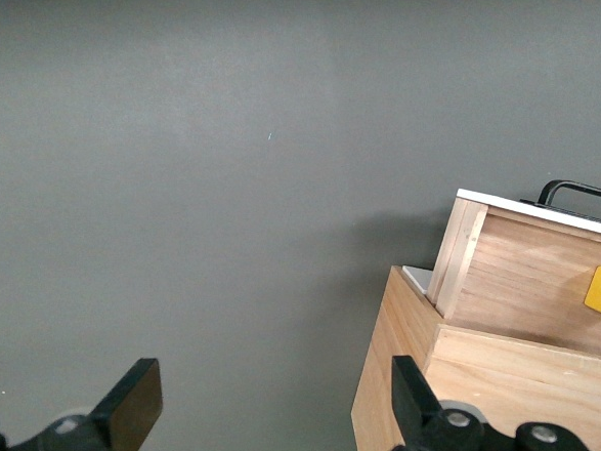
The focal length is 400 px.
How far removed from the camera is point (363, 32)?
516 mm

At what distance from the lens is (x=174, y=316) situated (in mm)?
601

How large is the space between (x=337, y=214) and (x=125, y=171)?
30.3 centimetres

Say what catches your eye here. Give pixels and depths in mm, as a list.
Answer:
- box (382, 377): 516 mm

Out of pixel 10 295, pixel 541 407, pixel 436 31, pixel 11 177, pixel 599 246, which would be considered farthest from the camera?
pixel 10 295

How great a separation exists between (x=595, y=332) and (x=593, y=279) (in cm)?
6.8

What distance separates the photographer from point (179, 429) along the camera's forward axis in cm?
64.4

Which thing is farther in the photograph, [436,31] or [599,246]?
[436,31]

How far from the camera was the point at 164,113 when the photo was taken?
1.766 ft

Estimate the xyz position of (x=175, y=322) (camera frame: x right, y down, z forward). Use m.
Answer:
(-0.191, 0.148, 0.603)

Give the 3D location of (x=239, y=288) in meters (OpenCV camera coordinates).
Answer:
(-0.091, 0.094, 0.591)

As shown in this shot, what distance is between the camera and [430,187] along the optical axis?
55.8cm

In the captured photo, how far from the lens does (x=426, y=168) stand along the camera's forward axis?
0.55 m

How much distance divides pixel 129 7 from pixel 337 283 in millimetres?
463

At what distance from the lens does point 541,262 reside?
0.45 metres

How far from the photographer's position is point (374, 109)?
53.6 centimetres

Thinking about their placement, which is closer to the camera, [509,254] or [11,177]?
[509,254]

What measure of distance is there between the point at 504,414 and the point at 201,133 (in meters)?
0.49
